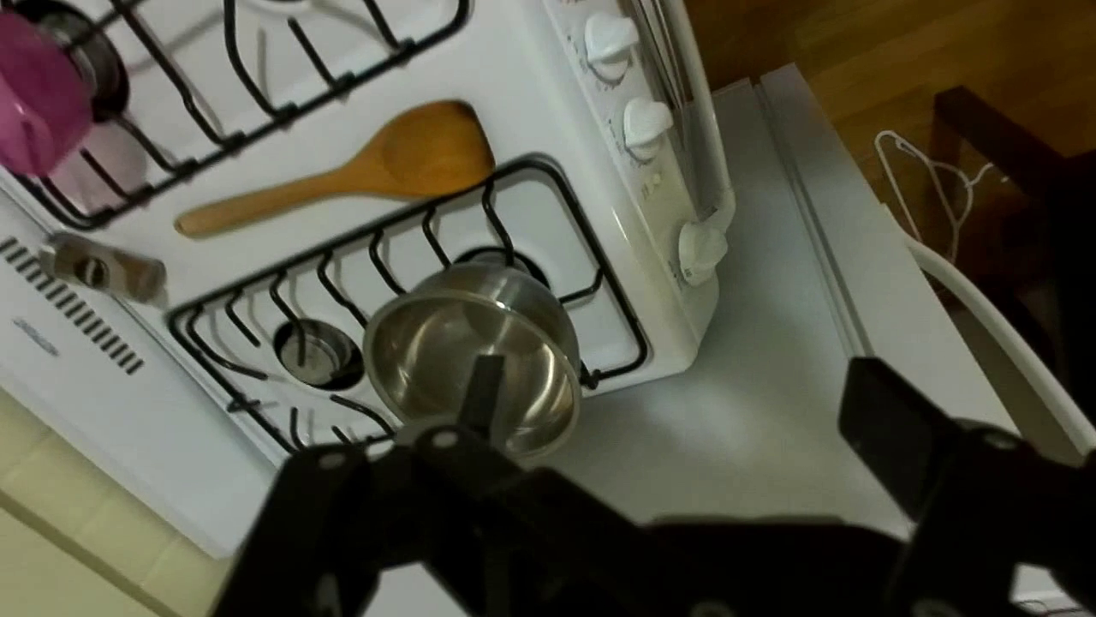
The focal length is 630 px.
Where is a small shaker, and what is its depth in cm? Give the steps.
Location: (104, 266)
Edge pixels: (98, 290), (112, 246)
Size in pixels = √((112 - 98)² + (290 - 246)²) = 46 px
Physical size ≈ 4.3 cm
Depth = focal length × physical size / size in pixels = 630 × 4.3 / 46 = 58.9 cm
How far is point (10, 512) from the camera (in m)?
0.565
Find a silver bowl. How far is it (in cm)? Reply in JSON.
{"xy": [437, 347], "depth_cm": 54.2}
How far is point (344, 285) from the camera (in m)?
0.593
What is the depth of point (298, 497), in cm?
9.7
